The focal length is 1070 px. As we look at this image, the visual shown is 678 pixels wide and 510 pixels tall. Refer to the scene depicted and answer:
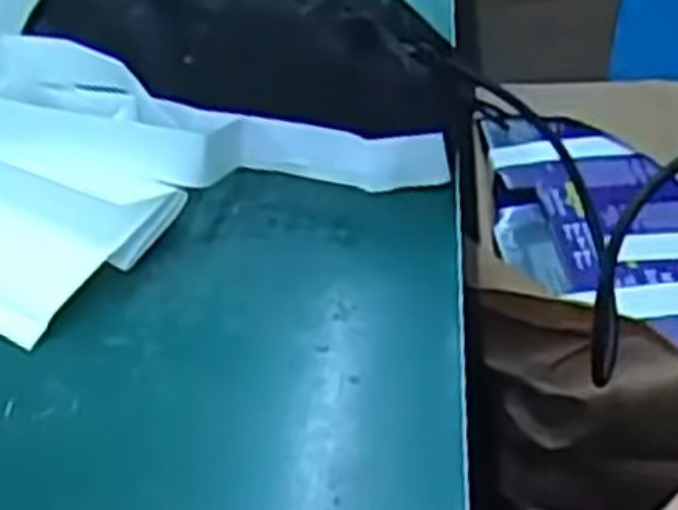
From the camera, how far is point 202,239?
55.5 centimetres

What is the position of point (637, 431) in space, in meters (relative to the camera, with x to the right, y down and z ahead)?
(0.197, 0.116, 0.729)

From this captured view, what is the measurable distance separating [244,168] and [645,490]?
15.19 inches

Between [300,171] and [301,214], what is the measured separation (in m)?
0.038

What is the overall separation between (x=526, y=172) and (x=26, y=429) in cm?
53.6

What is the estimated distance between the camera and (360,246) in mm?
550

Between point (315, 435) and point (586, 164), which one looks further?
point (586, 164)

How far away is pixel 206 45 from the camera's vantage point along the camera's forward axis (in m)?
0.619

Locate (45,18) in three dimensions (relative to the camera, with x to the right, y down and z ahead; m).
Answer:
(-0.179, -0.144, 0.640)

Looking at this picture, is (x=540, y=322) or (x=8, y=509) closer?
(x=8, y=509)

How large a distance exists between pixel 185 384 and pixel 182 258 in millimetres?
91

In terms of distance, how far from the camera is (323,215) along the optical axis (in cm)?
56.6

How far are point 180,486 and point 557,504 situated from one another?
1.485 ft

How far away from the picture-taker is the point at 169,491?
1.373ft

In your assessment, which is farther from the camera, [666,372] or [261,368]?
[666,372]

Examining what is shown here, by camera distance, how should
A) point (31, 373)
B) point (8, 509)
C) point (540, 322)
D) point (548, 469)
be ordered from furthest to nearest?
point (548, 469), point (540, 322), point (31, 373), point (8, 509)

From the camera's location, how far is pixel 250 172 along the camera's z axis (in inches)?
23.43

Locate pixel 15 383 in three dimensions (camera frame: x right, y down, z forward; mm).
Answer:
(-143, 57, 471)

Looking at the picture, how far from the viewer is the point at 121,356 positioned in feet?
1.567

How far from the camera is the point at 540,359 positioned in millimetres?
715

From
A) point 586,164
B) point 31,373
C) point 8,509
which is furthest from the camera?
point 586,164

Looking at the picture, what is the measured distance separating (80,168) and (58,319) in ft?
0.327

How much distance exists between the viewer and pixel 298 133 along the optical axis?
0.577m
